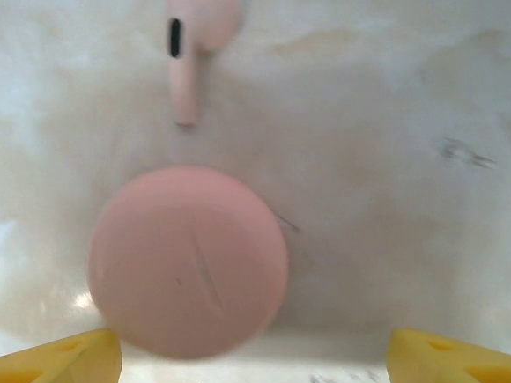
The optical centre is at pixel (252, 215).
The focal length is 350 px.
> Estimate the position of the pale pink earbud with respect to the gripper's fingertips: three numbers x, y, z in m, camera axes x right, y down, z forward.
[-0.012, -0.078, -0.016]
